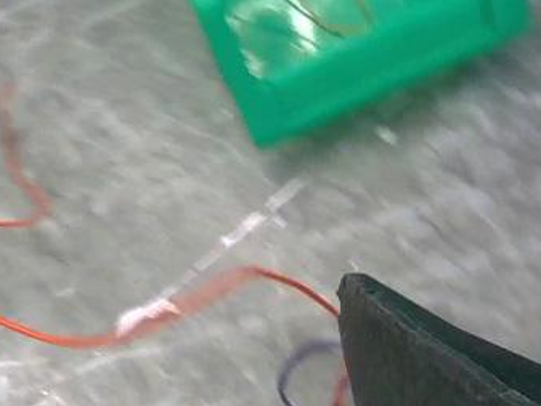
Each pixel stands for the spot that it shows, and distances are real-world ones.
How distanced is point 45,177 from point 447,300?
0.627 ft

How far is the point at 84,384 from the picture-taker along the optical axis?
0.30 meters

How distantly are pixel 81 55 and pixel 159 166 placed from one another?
0.08 meters

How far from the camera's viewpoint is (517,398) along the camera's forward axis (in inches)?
3.37

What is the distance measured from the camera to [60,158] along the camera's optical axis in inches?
13.12

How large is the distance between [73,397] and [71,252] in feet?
0.22

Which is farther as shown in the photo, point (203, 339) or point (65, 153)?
point (65, 153)

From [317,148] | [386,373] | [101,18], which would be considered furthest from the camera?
[101,18]

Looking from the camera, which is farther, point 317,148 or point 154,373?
point 317,148

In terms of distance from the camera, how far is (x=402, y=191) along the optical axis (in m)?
0.31

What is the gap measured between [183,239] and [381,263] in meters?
0.09

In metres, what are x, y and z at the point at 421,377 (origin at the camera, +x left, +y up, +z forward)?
(-0.021, -0.026, 0.107)

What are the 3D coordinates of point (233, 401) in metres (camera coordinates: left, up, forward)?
(0.016, -0.083, 0.292)

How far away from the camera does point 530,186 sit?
308 millimetres

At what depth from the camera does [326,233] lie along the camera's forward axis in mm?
310

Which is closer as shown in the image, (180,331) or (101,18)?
(180,331)

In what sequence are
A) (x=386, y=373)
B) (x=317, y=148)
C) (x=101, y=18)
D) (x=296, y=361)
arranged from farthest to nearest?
1. (x=101, y=18)
2. (x=317, y=148)
3. (x=296, y=361)
4. (x=386, y=373)

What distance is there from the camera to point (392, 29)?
287 millimetres

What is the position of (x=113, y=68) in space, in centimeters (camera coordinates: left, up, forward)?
(8.0, 6.8, 34.5)

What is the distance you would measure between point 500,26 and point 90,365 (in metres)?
0.22

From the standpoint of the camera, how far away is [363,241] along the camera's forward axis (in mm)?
307

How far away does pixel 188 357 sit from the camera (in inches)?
11.77

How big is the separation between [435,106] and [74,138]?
0.556ft
